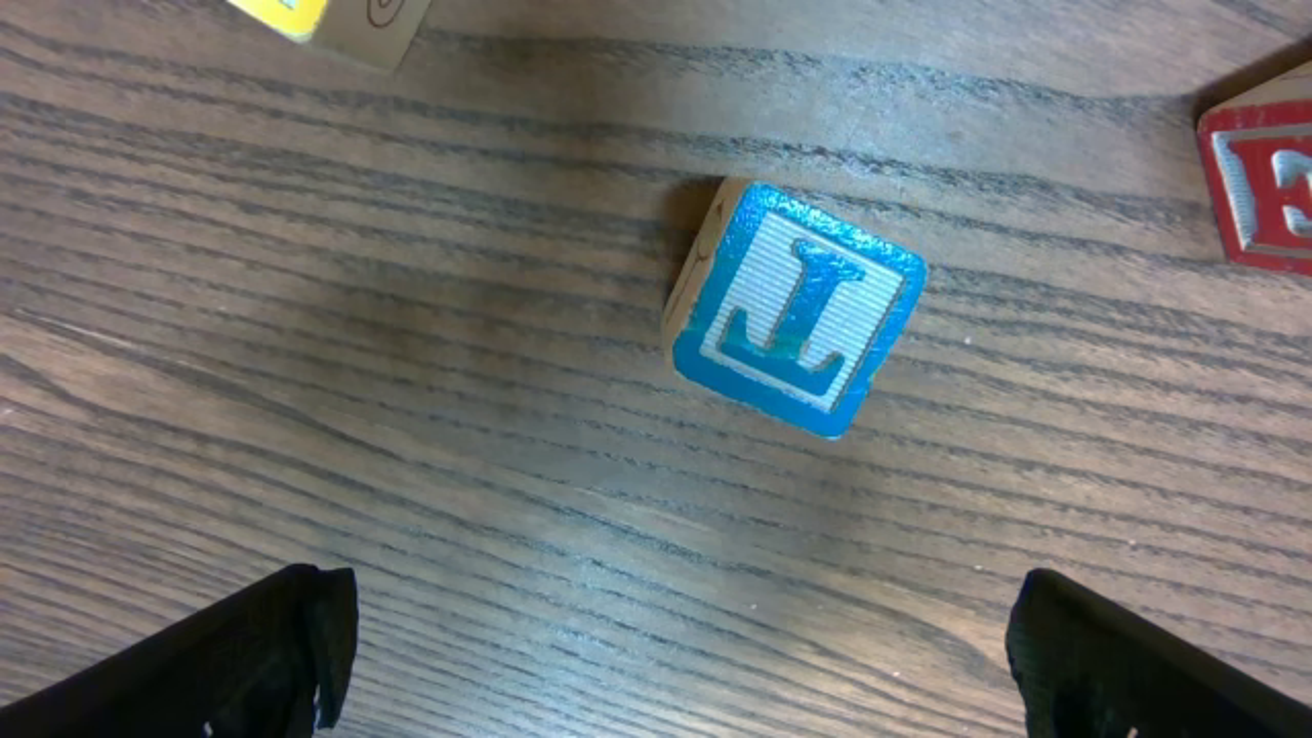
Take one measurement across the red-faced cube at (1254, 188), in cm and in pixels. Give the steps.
Real size ~ 3.0 cm
Edges: (1254, 89), (1254, 265)
Size in pixels = 265 - 89 = 176 px
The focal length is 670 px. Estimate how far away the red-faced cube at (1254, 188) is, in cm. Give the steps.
Distance = focal length * real size / size in pixels = 670 * 3.0 / 176 = 11.4 cm
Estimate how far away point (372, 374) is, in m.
0.128
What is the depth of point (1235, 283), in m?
0.125
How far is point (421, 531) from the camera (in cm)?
13.8
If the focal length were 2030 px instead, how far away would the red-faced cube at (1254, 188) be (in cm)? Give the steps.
Distance = focal length * real size / size in pixels = 2030 * 3.0 / 176 = 34.6 cm
